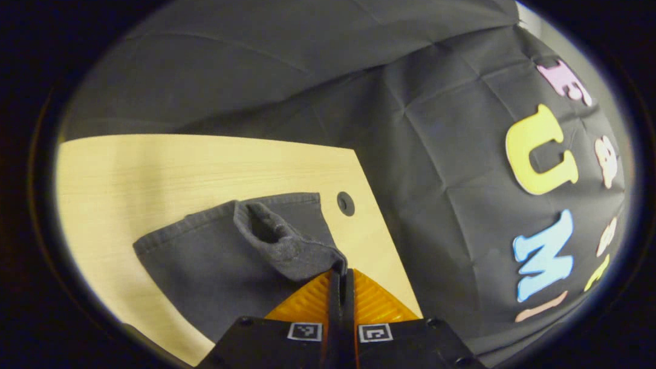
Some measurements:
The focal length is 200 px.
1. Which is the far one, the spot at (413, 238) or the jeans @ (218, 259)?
The spot at (413, 238)
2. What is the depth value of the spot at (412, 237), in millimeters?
671 mm
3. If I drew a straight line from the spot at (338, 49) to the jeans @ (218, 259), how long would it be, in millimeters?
950 mm
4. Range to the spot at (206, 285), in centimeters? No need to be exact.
16 cm
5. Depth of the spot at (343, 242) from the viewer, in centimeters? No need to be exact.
38 cm
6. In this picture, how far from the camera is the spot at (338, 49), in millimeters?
670 mm
